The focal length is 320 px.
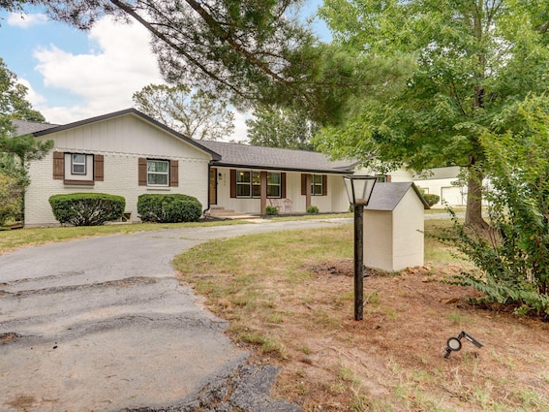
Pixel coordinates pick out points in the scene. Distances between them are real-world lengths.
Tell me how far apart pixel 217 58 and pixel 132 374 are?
352 centimetres

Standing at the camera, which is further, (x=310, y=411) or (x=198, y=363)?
(x=198, y=363)

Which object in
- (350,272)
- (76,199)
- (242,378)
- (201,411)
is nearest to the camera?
(201,411)

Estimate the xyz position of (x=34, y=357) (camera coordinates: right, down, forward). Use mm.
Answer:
(-1785, 1122, 2357)

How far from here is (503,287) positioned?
3044mm

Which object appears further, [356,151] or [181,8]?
[356,151]

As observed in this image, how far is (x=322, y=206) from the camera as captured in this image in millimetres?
19500

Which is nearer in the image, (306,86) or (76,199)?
(306,86)

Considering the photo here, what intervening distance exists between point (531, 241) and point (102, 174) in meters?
13.3

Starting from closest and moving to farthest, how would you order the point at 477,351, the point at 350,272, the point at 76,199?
the point at 477,351 < the point at 350,272 < the point at 76,199

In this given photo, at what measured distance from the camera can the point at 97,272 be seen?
4945mm

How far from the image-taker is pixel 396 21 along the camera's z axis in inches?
335

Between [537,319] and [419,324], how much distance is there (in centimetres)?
122

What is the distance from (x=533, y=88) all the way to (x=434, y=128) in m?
1.90

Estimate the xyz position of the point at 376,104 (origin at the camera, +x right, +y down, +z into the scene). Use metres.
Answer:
(2.33, -2.33, 7.43)

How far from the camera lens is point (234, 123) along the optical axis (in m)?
28.7

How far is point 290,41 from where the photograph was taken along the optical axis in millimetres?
3645

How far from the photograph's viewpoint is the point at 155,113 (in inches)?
994

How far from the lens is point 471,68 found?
6977 mm

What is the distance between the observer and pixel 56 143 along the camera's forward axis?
11638 millimetres

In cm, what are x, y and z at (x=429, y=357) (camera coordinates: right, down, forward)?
(114, 111, 239)

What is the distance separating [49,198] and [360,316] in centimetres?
1219

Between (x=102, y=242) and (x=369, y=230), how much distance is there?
6.36 metres
